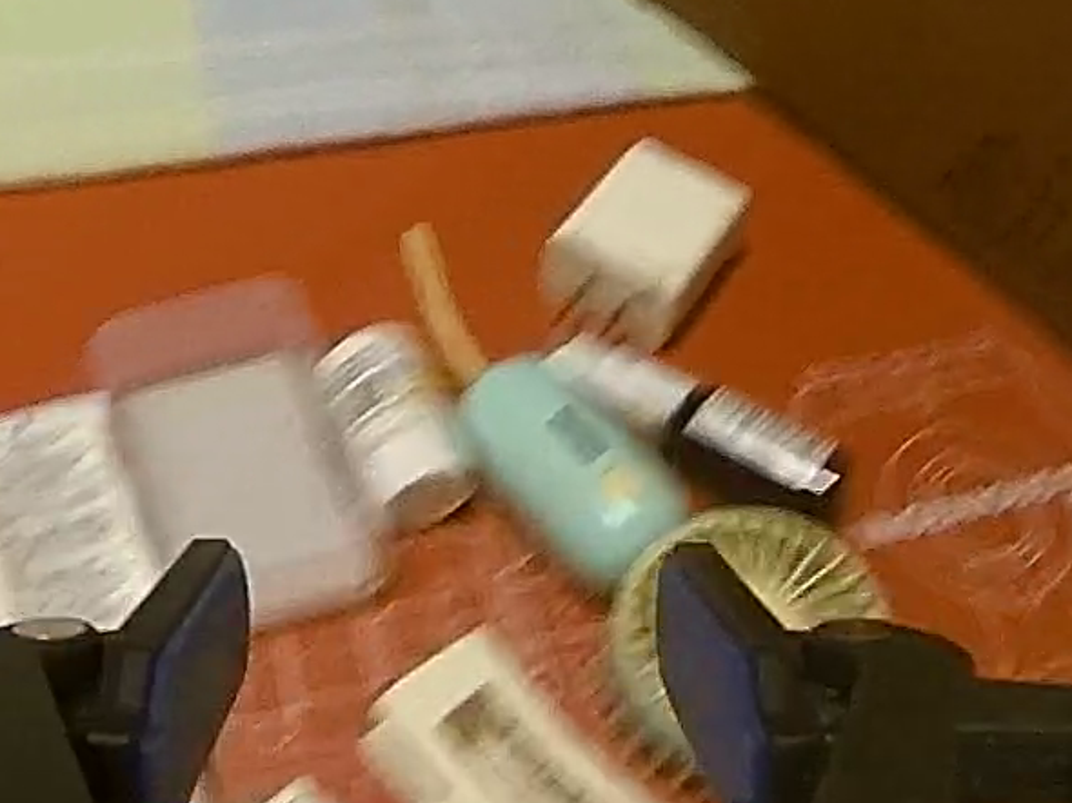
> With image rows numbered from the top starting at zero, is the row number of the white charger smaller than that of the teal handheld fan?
yes
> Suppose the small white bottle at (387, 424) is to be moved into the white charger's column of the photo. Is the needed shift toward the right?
yes
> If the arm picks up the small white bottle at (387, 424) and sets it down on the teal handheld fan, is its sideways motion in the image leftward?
no
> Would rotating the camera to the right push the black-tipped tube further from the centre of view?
no
